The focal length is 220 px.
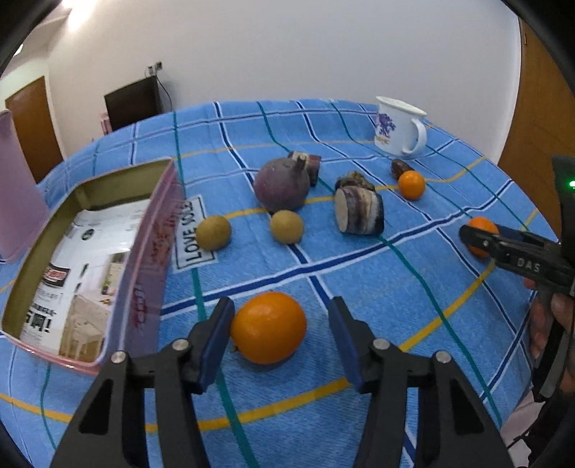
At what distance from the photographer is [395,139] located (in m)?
0.314

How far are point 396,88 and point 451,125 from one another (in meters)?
0.396

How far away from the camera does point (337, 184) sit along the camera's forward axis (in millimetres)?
207

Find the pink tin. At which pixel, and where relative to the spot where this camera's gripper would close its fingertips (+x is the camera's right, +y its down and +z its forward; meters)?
(143, 273), offset (-0.085, -0.018, -0.014)

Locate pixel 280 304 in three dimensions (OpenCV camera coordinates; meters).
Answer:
(-0.001, 0.026, 0.099)

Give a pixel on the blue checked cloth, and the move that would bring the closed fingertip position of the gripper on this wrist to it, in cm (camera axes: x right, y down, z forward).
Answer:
(359, 280), offset (5.5, -1.0, 1.7)

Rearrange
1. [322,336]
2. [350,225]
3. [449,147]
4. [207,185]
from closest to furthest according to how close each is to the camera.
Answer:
[322,336] < [350,225] < [207,185] < [449,147]

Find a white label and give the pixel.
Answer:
(192,234)

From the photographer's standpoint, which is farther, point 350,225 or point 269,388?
point 350,225

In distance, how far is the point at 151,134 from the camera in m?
0.286

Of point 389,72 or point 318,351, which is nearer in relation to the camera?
point 318,351

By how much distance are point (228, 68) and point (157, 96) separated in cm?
59.5

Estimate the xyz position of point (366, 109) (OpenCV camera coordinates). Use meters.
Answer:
(0.189, -0.302, 0.393)

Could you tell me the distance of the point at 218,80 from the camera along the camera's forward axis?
110.9 centimetres

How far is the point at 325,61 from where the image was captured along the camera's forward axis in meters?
0.883

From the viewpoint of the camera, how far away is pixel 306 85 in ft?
3.361

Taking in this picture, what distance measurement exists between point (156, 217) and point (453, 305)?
0.793 ft

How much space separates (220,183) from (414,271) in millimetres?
212

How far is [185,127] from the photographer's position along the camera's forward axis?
303 mm

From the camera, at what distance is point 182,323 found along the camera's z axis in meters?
0.124
